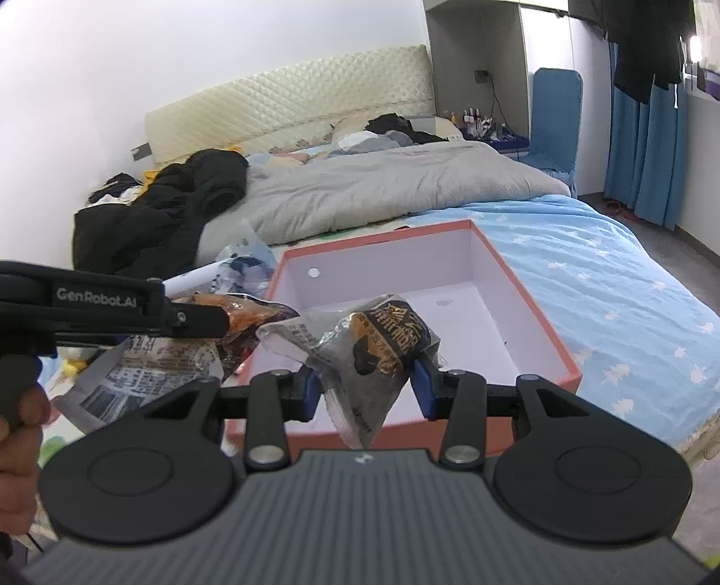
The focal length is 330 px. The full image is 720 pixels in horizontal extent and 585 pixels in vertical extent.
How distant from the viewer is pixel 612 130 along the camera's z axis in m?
1.572

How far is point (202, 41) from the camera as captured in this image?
1.483 meters

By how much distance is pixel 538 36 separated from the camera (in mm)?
1255

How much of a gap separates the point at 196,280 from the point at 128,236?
0.276m

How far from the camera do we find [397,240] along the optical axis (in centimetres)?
51.3

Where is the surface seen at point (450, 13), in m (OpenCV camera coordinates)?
(0.514, -1.588, 1.482)

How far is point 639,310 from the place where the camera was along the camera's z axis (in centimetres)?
40.5

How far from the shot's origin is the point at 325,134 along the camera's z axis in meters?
1.842

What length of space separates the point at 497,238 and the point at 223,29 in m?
2.002

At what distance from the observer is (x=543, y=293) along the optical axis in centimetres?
48.9

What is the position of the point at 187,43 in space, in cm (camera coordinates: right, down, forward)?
(-110.0, -146.1, 146.9)

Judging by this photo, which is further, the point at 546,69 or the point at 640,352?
the point at 546,69

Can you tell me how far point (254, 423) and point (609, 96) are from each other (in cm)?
243.8

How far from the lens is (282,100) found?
67.42 inches

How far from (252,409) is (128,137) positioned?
2.470 metres

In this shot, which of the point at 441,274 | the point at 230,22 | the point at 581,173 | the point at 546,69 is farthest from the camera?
the point at 581,173

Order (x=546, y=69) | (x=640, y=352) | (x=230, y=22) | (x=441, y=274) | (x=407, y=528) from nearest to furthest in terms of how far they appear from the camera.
(x=407, y=528)
(x=640, y=352)
(x=441, y=274)
(x=546, y=69)
(x=230, y=22)

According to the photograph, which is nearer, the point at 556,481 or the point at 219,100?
the point at 556,481

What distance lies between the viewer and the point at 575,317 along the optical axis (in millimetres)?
427

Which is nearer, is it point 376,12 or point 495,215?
point 495,215

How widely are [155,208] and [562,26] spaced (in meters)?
2.132

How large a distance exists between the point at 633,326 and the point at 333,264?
49.0 centimetres

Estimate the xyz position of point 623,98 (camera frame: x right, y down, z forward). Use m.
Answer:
(1.633, -1.136, 1.388)
